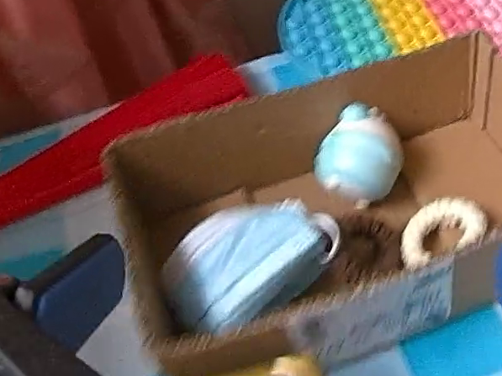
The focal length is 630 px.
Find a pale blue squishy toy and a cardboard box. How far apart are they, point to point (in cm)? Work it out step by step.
Pale blue squishy toy: pixel (357, 161), depth ≈ 33.3 cm
Cardboard box: pixel (483, 139), depth ≈ 38.4 cm
Offset across the image ≈ 8.4 cm
Depth offset = 38.4 - 33.3 = 5.1 cm
Distance = sqrt(offset across the image^2 + depth offset^2) = sqrt(8.4^2 + 5.1^2) = 9.8 cm
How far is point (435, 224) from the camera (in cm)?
32.1
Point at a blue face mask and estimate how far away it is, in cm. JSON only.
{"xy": [245, 260], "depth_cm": 29.1}
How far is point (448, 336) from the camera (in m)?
0.291
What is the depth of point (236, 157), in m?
0.355
